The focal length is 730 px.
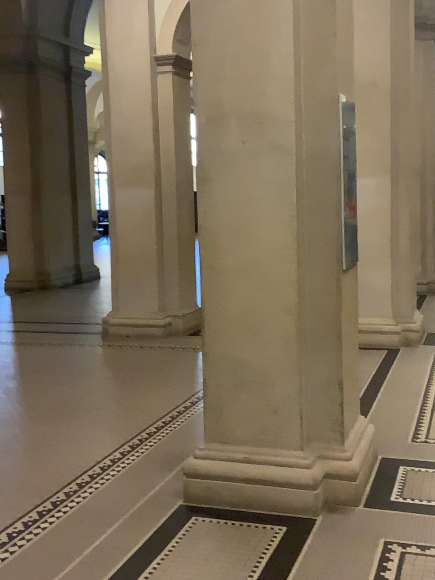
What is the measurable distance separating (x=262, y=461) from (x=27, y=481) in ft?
4.37

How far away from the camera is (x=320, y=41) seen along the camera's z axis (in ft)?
11.6

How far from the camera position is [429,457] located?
4.19 metres

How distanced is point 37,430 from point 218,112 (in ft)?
8.29

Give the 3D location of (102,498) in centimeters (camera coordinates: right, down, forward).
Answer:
(-59, 107, 386)

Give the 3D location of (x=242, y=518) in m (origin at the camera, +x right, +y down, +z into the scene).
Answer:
(0.12, 1.10, 3.57)

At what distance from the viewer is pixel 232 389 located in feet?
12.5

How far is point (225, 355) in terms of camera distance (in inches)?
149

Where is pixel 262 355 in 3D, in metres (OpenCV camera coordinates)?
(0.23, 0.33, 3.71)

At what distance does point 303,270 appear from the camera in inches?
145

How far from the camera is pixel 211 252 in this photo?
374 cm

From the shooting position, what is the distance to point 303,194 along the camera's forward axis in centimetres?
362

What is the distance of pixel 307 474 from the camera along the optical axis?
3.66 metres

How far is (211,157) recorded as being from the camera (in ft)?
12.0
